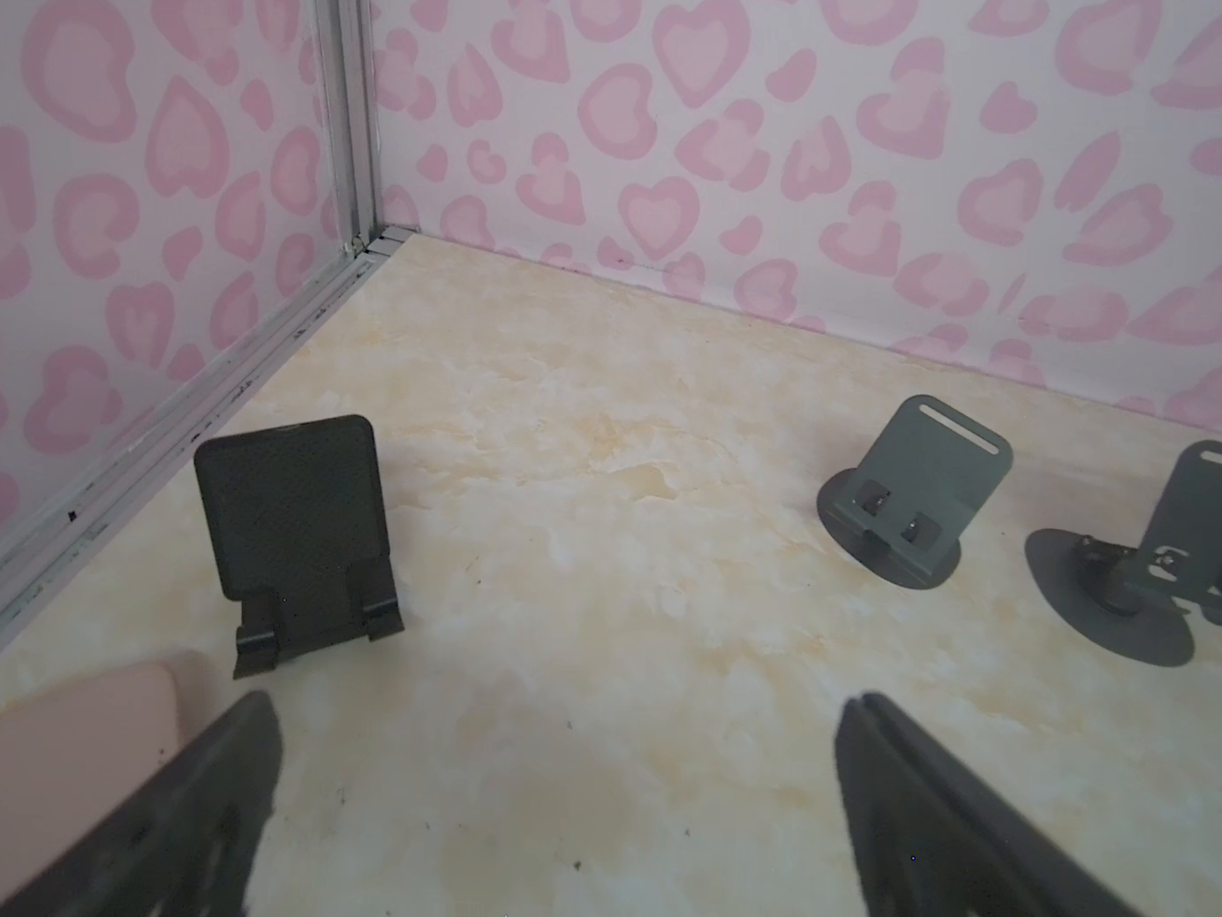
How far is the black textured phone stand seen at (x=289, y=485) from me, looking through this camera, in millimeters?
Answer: The camera is 245 millimeters from the black textured phone stand seen at (x=289, y=485).
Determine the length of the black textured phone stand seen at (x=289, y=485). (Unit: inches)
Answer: 3.8 inches end to end.
